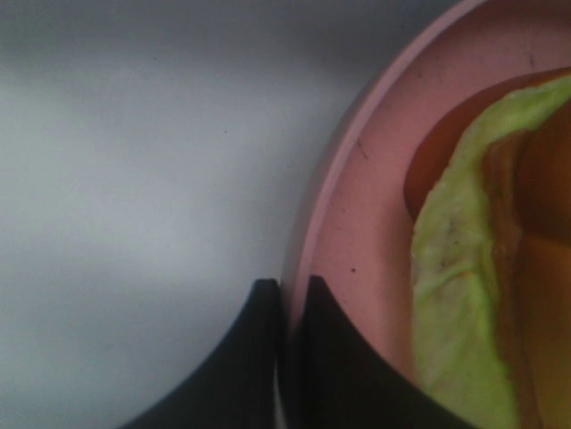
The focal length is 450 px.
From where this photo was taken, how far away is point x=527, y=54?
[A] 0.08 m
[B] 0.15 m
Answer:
[B] 0.15 m
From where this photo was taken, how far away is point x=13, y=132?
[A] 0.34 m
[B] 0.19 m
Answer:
[B] 0.19 m
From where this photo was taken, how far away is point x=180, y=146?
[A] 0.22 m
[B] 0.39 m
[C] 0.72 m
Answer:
[A] 0.22 m
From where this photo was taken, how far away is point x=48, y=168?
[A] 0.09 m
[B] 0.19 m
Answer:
[B] 0.19 m
